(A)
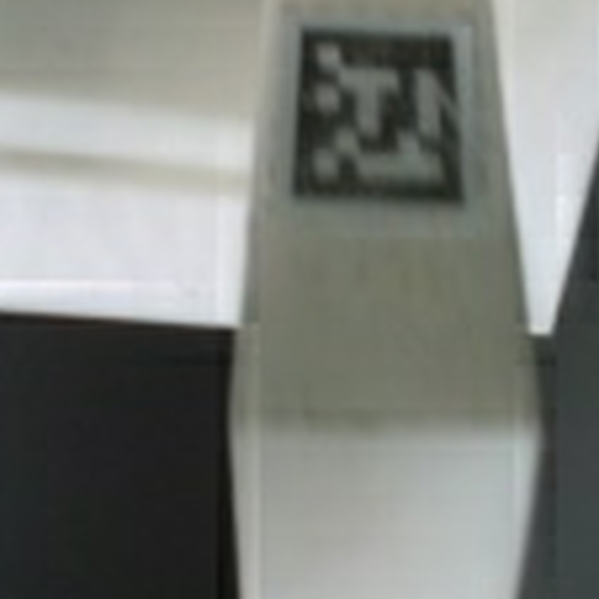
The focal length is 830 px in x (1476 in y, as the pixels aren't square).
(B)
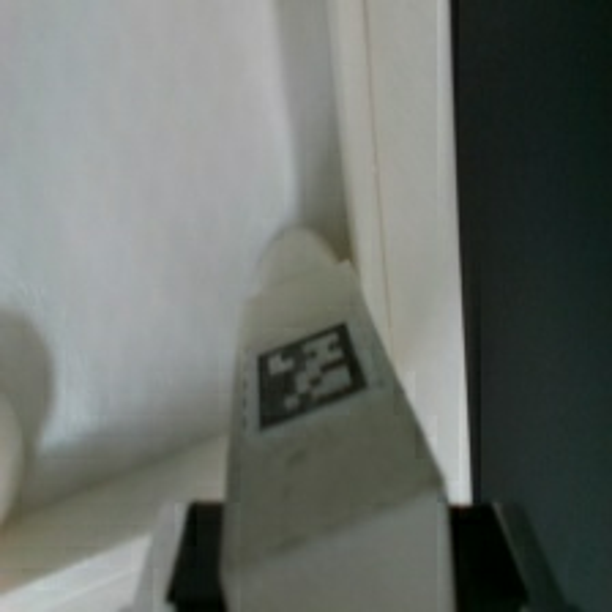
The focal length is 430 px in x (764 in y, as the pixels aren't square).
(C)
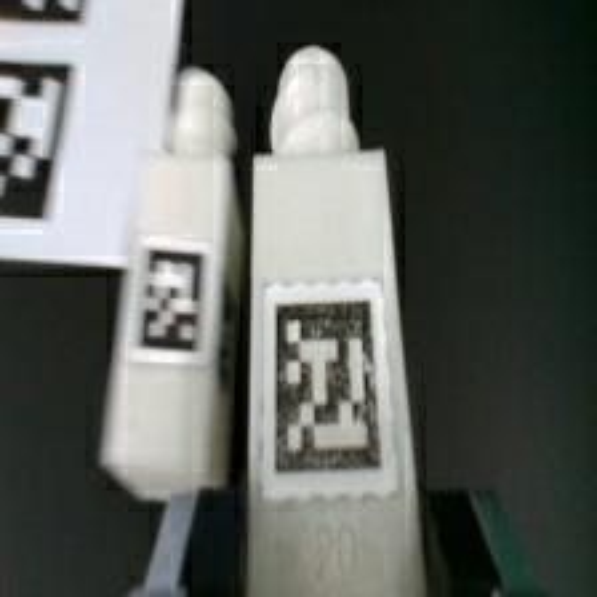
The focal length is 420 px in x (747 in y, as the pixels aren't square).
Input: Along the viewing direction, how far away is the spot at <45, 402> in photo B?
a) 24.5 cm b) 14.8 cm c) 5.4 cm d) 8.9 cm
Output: b
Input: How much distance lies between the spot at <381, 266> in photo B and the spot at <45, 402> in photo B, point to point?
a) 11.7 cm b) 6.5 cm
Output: a
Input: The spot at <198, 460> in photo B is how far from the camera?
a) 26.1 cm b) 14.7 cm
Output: b
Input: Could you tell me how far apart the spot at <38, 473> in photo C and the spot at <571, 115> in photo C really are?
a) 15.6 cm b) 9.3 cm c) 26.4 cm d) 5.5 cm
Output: c
